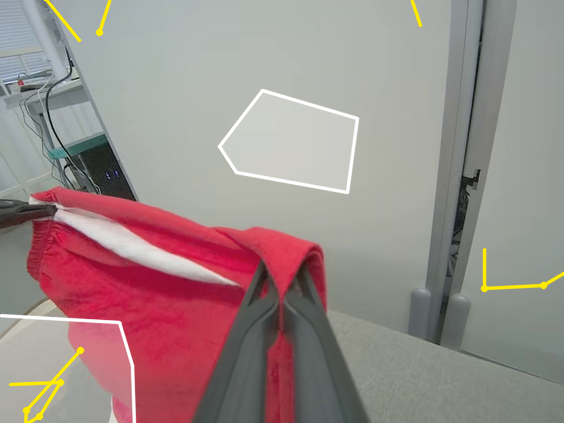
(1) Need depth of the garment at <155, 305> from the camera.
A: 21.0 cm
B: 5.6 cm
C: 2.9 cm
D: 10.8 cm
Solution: A: 21.0 cm
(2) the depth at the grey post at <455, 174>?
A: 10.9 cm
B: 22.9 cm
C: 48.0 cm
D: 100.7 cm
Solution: C: 48.0 cm
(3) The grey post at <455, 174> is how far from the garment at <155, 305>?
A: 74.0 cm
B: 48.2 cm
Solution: B: 48.2 cm
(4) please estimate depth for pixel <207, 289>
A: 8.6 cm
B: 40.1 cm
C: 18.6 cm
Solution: C: 18.6 cm
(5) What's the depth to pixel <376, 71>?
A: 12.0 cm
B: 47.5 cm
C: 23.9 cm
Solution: B: 47.5 cm
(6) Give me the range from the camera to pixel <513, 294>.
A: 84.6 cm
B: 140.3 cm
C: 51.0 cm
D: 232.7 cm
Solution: C: 51.0 cm
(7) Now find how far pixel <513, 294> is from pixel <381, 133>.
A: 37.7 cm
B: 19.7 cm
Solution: A: 37.7 cm
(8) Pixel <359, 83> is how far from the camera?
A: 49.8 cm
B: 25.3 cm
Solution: A: 49.8 cm
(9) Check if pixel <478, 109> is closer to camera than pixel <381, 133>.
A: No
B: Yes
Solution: B: Yes
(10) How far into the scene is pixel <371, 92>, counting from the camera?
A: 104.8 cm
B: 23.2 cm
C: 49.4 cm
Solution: C: 49.4 cm
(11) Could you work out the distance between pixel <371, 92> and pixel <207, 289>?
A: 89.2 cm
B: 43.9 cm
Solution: B: 43.9 cm
